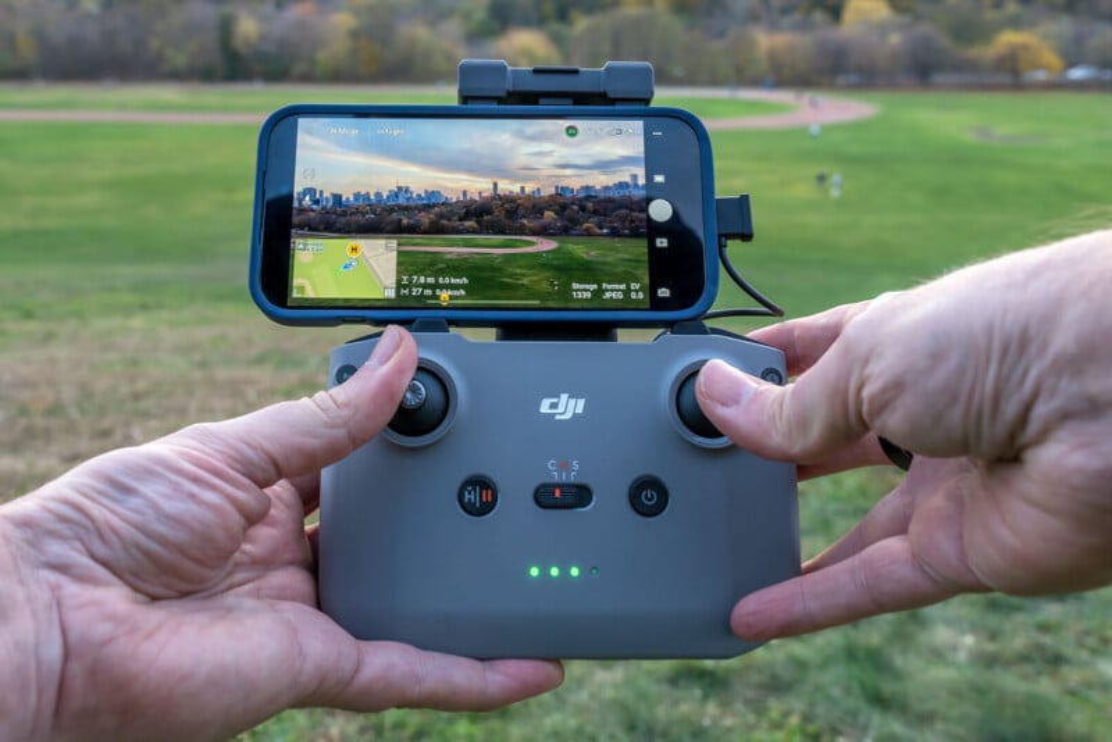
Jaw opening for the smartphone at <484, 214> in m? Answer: 0.073 m
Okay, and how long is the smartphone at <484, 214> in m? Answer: 0.154 m
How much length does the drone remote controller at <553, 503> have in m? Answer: 0.149 m
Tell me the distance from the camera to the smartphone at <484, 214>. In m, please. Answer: 0.497 m
